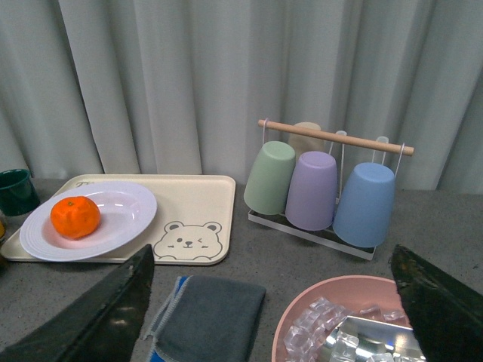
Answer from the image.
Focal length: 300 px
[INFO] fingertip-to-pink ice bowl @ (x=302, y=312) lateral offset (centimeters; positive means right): +5.4
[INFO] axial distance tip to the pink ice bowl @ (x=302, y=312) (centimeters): 12.7
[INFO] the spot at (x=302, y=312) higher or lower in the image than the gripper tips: lower
